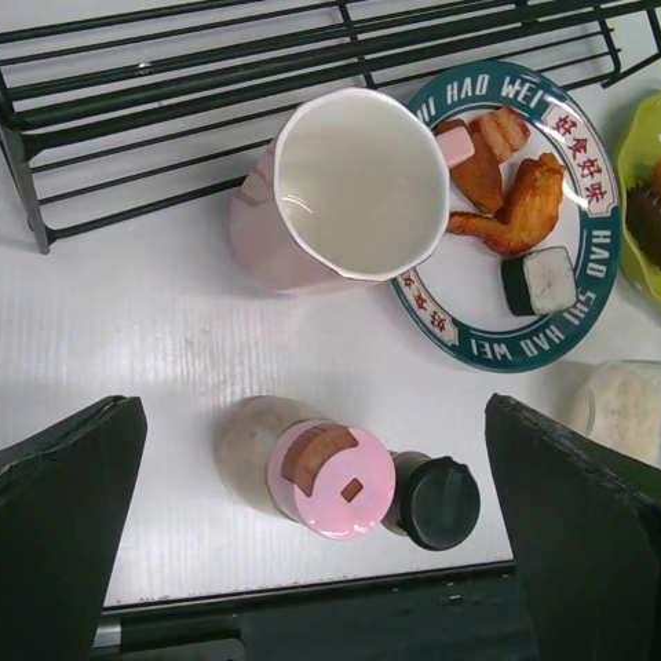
Query: Would taping a card over the right half of the image leave the lettered plate at pixel <449, 289> mostly uncovered?
(A) no (B) yes
Result: (A) no
Query: Cropping away the lower part of the picture bit by bit, which of the pink mug or the pink-capped jar is the last to remain?
(A) the pink mug (B) the pink-capped jar
Result: (A) the pink mug
